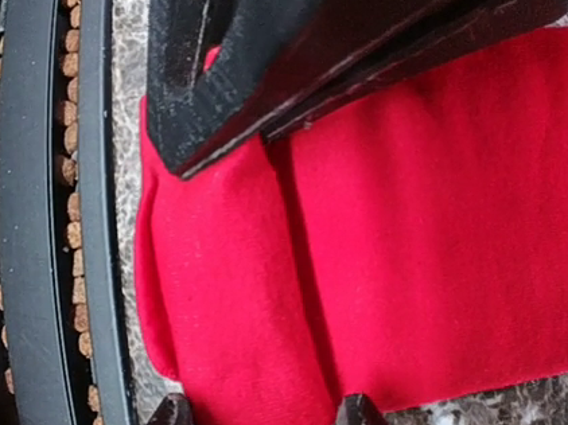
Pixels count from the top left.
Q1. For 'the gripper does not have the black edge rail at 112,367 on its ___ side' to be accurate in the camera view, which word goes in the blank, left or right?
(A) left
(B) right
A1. (B)

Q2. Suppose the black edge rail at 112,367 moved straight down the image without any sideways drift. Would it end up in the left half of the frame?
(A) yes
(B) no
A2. (A)

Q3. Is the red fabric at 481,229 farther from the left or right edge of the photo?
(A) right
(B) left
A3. (B)

